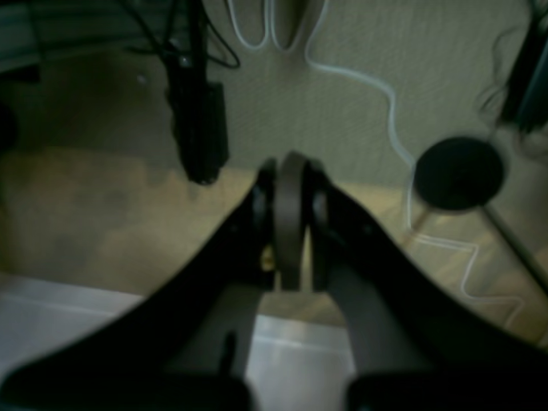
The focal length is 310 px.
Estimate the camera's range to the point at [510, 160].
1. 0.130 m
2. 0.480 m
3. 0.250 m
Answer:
3. 0.250 m
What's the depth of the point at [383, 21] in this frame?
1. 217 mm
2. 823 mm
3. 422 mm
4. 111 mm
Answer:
1. 217 mm
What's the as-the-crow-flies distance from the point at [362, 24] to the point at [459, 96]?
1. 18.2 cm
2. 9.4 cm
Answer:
2. 9.4 cm
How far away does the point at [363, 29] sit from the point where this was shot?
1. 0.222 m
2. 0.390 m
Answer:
1. 0.222 m
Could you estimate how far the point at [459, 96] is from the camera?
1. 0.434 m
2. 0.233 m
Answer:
2. 0.233 m
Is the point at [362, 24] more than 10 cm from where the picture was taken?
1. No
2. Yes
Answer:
2. Yes
